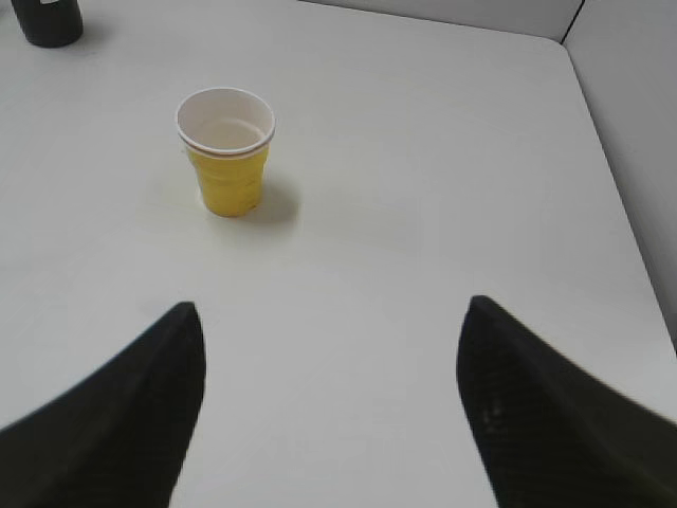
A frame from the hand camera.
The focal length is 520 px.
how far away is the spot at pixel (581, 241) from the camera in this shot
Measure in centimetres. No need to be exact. 46cm
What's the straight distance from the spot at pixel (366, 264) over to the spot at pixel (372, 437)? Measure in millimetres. 133mm
